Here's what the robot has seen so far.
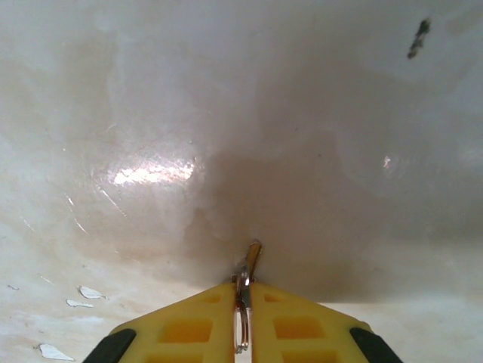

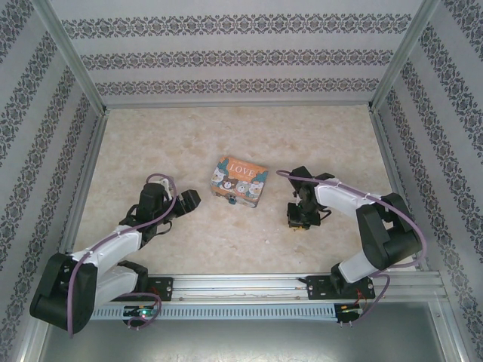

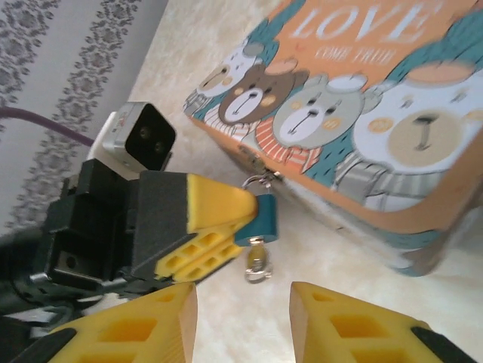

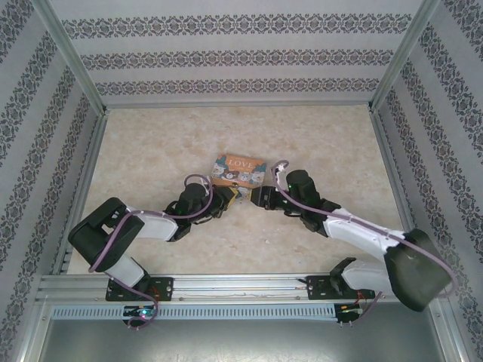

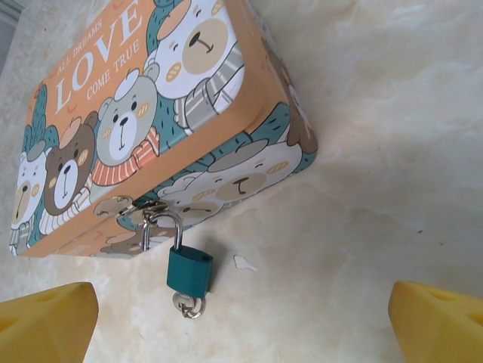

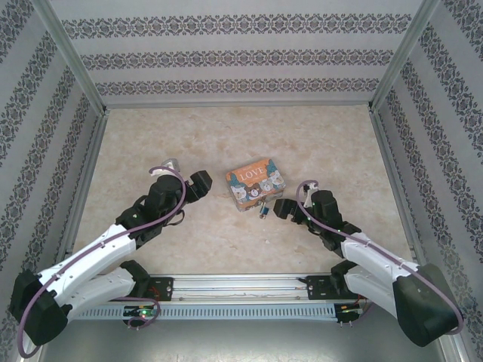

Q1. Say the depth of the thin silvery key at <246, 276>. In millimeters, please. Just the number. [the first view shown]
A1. 88

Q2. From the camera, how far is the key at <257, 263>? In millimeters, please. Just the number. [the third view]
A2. 150

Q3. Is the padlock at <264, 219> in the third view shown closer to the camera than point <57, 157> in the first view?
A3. No

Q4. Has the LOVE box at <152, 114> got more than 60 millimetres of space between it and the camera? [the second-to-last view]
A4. Yes

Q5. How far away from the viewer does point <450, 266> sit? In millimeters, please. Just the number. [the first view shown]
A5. 78

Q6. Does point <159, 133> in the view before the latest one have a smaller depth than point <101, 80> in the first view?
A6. No

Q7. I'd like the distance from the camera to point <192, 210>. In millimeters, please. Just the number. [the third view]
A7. 149

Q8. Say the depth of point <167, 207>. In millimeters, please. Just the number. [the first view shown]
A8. 80

